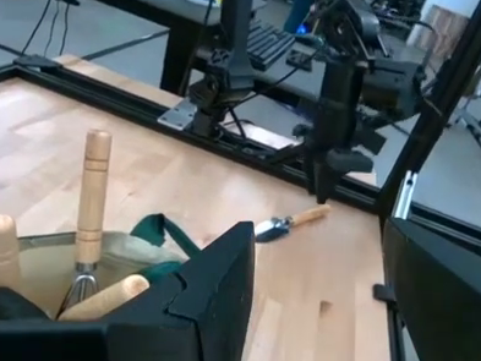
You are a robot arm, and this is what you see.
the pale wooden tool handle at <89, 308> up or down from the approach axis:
down
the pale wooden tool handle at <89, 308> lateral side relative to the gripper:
left
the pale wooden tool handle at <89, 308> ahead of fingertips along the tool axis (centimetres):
8
